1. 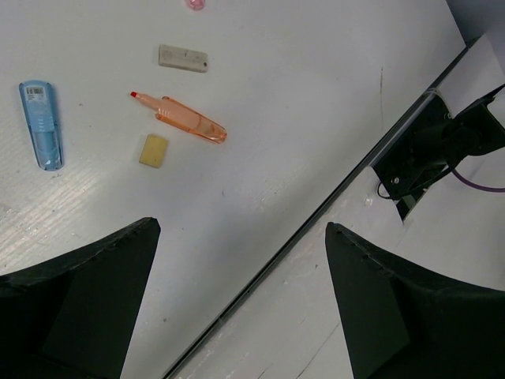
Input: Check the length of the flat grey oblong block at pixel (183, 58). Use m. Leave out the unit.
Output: 0.056
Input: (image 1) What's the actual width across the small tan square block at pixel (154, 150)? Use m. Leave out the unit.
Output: 0.023
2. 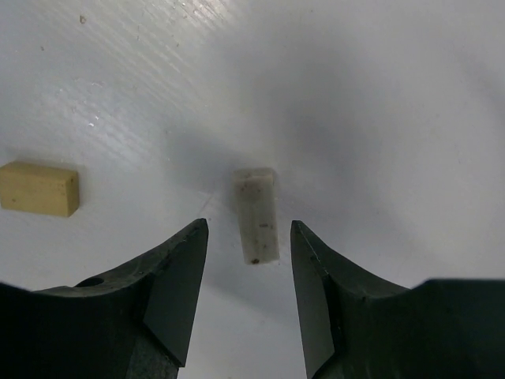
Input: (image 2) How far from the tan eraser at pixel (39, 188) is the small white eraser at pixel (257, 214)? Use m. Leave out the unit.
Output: 0.107
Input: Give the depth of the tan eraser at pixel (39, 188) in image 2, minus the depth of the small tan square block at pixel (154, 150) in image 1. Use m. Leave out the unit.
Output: -0.187
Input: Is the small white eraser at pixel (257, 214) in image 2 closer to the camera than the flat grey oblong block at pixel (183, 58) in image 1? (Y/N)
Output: Y.
